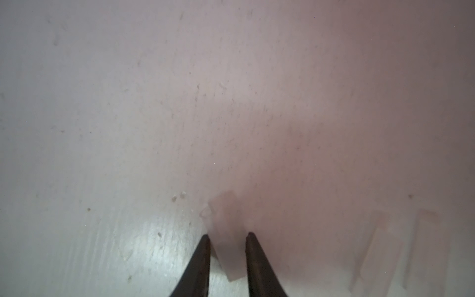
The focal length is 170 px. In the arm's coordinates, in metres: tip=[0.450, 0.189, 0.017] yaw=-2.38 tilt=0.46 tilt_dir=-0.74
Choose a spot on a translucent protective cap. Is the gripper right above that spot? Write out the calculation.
Translucent protective cap: pixel (226, 218)
Spot straight below the gripper: (230, 238)
Gap right in the picture ≈ -0.002 m
Gap up in the picture ≈ 0.012 m
Picture right, in the arm's axes = (cos(yaw), sin(yaw)) = (cos(-2.38), sin(-2.38)) = (-0.724, -0.690)
Picture up, in the arm's axes = (-sin(yaw), cos(yaw)) = (0.690, -0.724)
Move = gap right × picture right + gap up × picture up = -0.002 × (-0.724, -0.690) + 0.012 × (0.690, -0.724) = (0.010, -0.007) m
Target = tip + move = (0.450, 0.189) + (0.010, -0.007) = (0.460, 0.182) m
Distance to move = √(0.010² + (-0.007)²) = 0.012 m
Lined up (within 0.02 m)? 0.012 < 0.02, so yes
